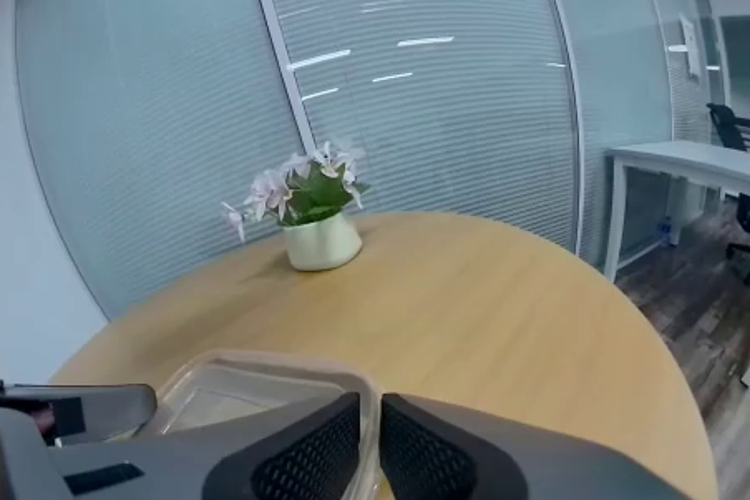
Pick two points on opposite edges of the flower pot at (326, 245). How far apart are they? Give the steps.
Real size ≈ 11.7 cm
Opposite edges: (287, 253), (357, 235)
Size in the image = sqrt((357 - 287)^2 + (253 - 235)^2) = 72 px
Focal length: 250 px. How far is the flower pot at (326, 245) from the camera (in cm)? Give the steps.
Depth = focal length * real size / size in the image = 250 * 11.7 / 72 = 40.6 cm
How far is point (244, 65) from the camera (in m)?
0.552
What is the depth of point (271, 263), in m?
0.502
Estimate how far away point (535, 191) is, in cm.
90.0
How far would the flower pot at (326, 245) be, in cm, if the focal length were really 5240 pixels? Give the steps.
Depth = focal length * real size / size in the image = 5240 * 11.7 / 72 = 851.5 cm
